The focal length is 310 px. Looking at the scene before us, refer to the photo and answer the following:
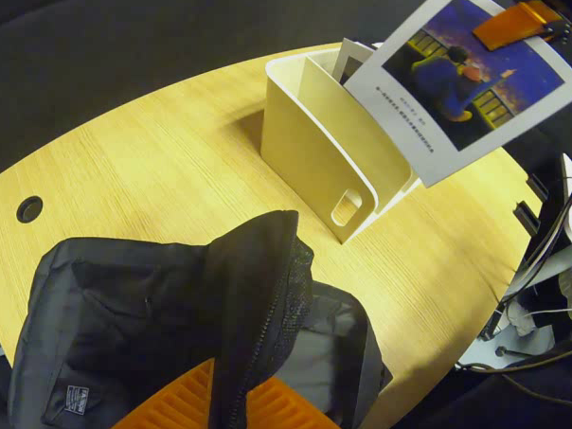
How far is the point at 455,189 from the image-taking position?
58.3 centimetres

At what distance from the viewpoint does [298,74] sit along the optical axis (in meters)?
0.41

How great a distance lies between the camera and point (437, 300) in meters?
0.45

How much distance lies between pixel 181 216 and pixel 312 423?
15.08 inches

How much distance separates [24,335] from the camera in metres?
0.20

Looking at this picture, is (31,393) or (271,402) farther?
(31,393)

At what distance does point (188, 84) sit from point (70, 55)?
0.28m

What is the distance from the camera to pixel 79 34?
0.29m

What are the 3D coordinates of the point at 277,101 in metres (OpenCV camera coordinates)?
(-0.004, -0.168, 0.373)

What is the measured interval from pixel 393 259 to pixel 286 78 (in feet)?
1.15

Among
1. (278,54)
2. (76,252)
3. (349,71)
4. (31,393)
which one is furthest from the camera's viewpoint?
(278,54)

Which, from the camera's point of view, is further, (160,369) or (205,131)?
(205,131)

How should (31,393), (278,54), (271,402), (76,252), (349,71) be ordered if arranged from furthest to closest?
1. (278,54)
2. (349,71)
3. (76,252)
4. (31,393)
5. (271,402)

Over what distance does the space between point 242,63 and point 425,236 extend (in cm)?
57.3

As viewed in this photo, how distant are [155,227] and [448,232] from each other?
0.51m

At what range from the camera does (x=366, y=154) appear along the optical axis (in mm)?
426

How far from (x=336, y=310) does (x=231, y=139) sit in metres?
0.36

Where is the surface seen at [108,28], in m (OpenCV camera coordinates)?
(-0.239, -0.336, 0.319)

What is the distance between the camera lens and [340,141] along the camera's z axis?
0.45 m

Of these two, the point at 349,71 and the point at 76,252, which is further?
the point at 349,71

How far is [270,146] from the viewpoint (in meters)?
0.46

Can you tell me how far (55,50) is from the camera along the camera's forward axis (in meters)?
0.28

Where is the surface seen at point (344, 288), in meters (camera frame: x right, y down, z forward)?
(0.087, 0.117, 0.421)
